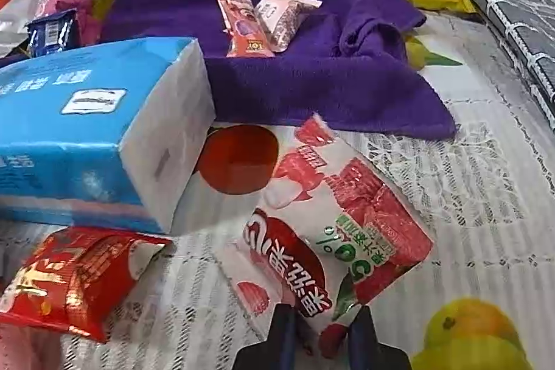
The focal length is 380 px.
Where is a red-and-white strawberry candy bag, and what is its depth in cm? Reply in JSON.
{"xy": [330, 233], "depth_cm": 10.6}
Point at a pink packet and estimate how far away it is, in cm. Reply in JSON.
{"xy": [282, 11], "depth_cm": 26.3}
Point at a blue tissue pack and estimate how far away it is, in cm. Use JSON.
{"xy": [93, 135], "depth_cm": 11.2}
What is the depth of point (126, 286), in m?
0.13
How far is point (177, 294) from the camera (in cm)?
13.6
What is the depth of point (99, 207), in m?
0.14
